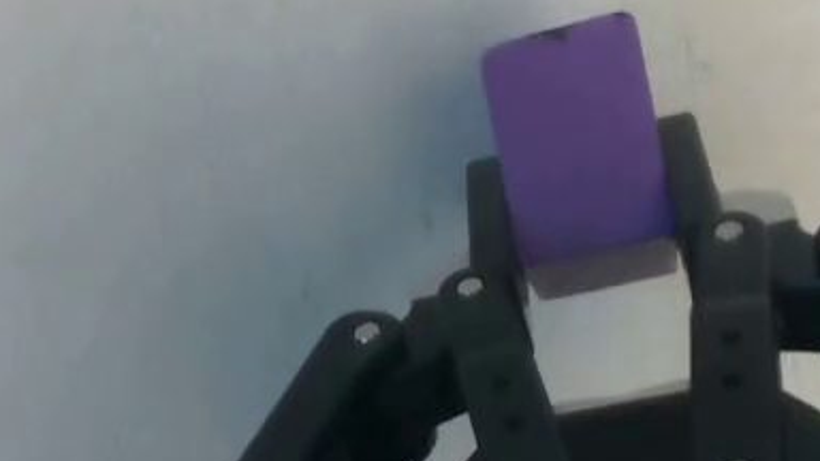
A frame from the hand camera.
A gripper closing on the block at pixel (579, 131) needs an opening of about 1.0 inches.
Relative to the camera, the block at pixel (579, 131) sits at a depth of 8.1 inches.
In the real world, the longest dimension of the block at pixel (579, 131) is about 1.6 inches.
